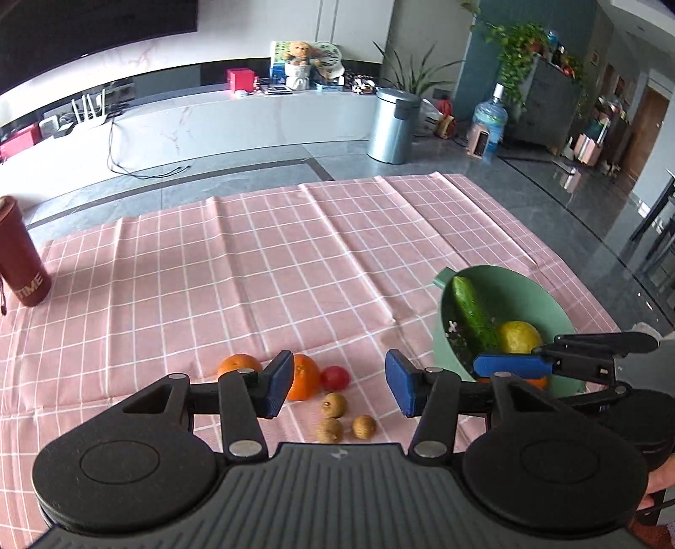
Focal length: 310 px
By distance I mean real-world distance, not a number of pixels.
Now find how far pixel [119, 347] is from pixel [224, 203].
around 312 millimetres
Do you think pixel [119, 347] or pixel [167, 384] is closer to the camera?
pixel [167, 384]
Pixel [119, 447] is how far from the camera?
around 50 millimetres
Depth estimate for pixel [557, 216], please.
around 1684 millimetres
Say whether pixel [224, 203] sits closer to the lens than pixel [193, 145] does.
yes
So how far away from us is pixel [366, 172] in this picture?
around 1576 millimetres
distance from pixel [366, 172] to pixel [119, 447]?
around 1654 millimetres
